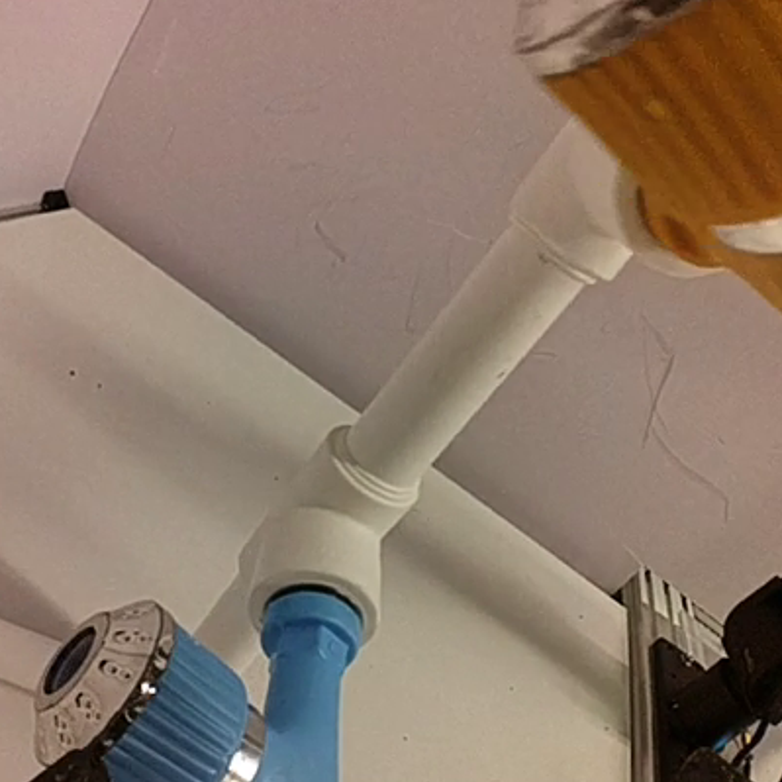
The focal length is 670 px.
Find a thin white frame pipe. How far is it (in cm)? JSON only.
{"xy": [516, 293], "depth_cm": 16.2}
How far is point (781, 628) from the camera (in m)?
0.425
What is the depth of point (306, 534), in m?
0.189
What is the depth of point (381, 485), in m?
0.192
